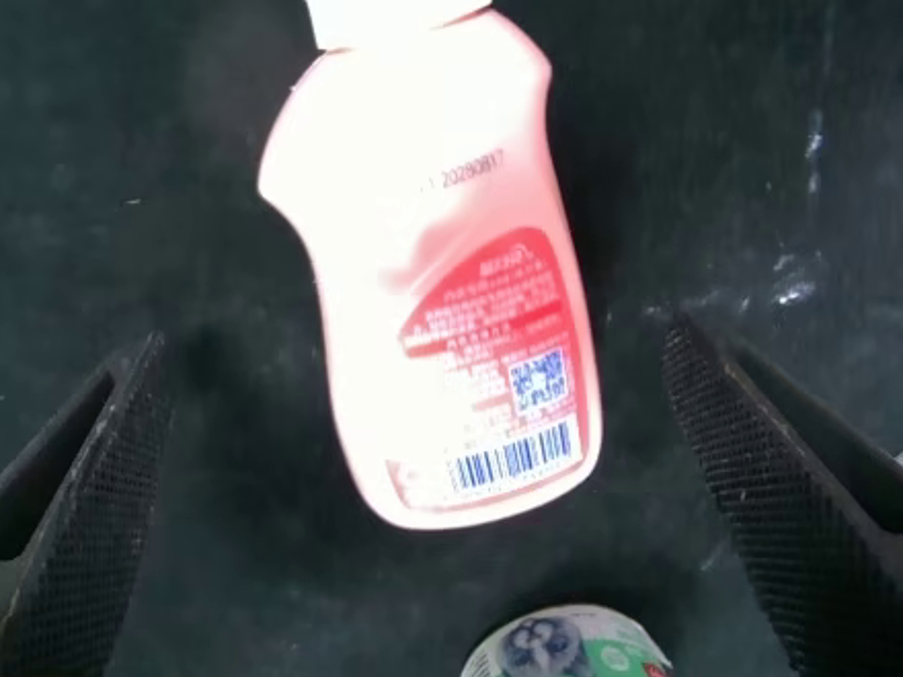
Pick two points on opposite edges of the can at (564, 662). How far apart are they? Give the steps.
Real size ≈ 5.9 cm
Edge pixels: (463, 665), (667, 660)
Size in the image = √((667 - 463)² + (665 - 660)²) = 204 px
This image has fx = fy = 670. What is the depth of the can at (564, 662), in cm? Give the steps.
Depth = focal length × real size / size in the image = 670 × 5.9 / 204 = 19.4 cm
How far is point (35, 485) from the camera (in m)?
0.086
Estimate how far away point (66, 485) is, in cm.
8.5
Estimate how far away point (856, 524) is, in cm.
7.4
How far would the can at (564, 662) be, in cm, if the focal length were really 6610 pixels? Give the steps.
Depth = focal length × real size / size in the image = 6610 × 5.9 / 204 = 191.2 cm
